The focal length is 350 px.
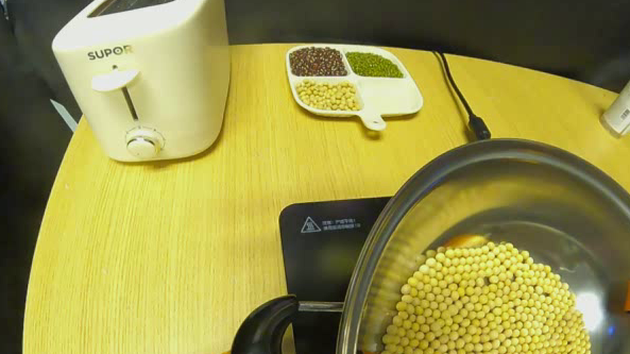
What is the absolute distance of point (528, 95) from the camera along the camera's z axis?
47.6cm

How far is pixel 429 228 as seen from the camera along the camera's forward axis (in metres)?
0.20

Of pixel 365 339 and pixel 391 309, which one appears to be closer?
pixel 365 339

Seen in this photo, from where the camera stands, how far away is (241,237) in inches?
10.56

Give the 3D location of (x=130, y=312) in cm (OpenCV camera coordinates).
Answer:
(-14.1, 11.3, 21.2)

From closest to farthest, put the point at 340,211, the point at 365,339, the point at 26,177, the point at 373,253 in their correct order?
the point at 373,253
the point at 365,339
the point at 340,211
the point at 26,177

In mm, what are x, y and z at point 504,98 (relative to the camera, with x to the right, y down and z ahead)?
(289, -144, 454)

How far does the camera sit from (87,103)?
239mm

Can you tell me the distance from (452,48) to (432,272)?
1.508ft

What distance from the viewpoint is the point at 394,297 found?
188mm

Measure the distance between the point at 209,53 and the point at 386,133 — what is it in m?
0.21

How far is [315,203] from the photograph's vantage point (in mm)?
241

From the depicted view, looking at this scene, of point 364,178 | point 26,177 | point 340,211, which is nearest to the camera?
point 340,211

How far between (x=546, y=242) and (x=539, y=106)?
37.0cm

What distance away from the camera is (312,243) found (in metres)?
0.22

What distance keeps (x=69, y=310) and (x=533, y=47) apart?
0.75 metres

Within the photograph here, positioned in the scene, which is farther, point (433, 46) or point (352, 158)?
point (433, 46)

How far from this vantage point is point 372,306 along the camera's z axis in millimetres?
171

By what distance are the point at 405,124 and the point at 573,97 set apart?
441mm

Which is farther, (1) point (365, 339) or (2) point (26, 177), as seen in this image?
(2) point (26, 177)

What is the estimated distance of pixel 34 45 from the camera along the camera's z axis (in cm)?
37.2

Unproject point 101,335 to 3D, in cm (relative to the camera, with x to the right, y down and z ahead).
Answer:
(-16.2, 13.2, 19.4)

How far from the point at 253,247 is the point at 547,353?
9.71 inches
